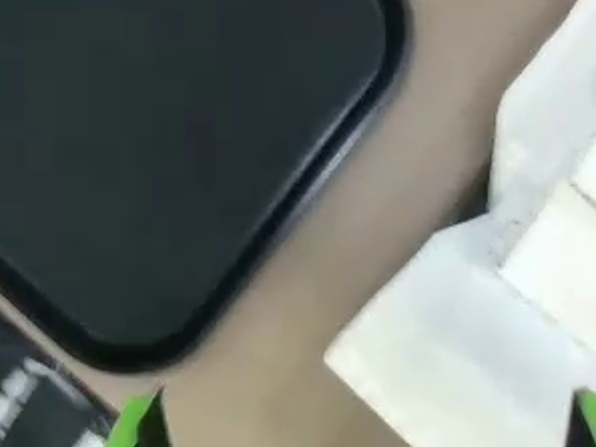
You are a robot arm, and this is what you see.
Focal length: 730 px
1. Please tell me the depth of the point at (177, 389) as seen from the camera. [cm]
The camera is 37.5 cm from the point at (177, 389).
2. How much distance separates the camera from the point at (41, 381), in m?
0.539 m, roughly.
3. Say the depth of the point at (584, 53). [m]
I'd say 0.312 m.
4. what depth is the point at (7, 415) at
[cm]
The point at (7, 415) sits about 53.9 cm away.
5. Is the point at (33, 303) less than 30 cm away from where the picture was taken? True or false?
false
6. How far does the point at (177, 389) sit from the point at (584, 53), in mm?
approx 266 mm
